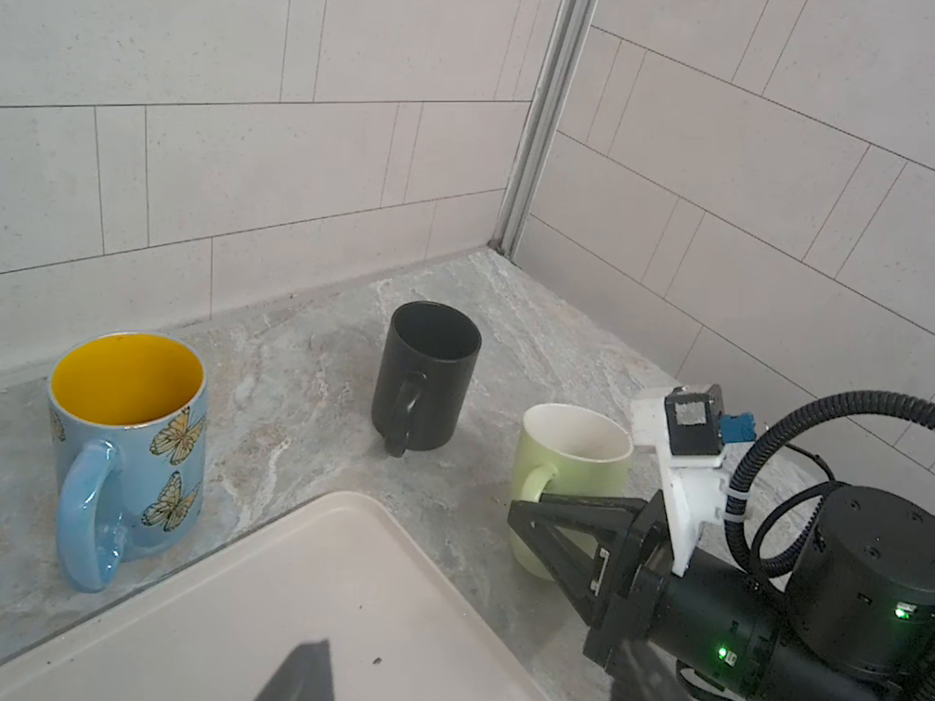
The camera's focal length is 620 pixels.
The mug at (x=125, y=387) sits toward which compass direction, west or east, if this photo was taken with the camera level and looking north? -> West
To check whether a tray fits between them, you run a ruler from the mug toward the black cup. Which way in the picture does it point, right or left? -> Right
